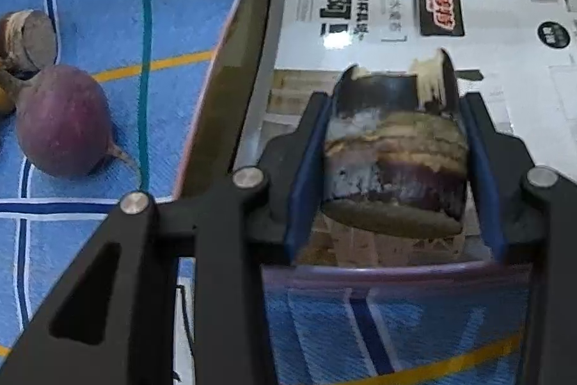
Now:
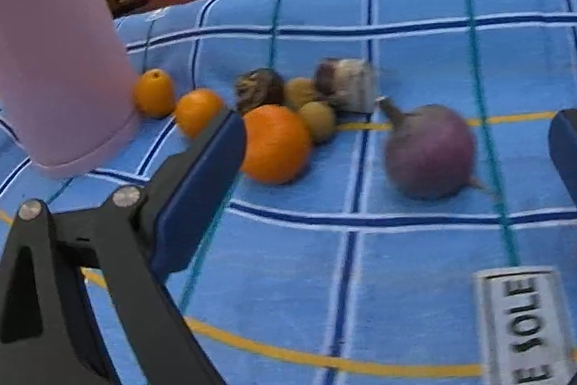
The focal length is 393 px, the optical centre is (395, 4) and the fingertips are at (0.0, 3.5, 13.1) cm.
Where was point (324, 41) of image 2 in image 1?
out of view
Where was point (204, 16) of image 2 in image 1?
out of view
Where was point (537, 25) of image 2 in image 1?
out of view
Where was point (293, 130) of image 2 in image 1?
out of view
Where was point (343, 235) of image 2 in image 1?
[17, 223]
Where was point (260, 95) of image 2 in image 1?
out of view
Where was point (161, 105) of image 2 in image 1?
out of view
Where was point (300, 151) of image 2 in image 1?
out of view
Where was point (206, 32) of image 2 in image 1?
out of view
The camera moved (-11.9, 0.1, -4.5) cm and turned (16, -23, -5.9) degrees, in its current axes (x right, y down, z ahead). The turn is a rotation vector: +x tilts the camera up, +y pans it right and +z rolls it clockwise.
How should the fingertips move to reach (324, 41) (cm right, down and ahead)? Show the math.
Match in image 1: out of view, so can't triangulate
Estimated depth: about 30.1 cm
Right of the camera: about -5.6 cm
Down from the camera: about 2.9 cm
From the fingertips = (right, down, depth) - fingertips = (-5.6, 2.9, 30.1) - (0.0, 3.5, 13.1) = (-5.6, -0.6, 17.0) cm
Would the fingertips close on that exact spot? no
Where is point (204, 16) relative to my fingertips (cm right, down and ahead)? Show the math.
Match in image 1: out of view, so can't triangulate
Estimated depth: about 32.8 cm
Right of the camera: about -17.4 cm
Down from the camera: about 1.0 cm
From the fingertips = (right, down, depth) - fingertips = (-17.4, 1.0, 32.8) - (0.0, 3.5, 13.1) = (-17.4, -2.5, 19.7) cm
Would the fingertips close on that exact spot? no
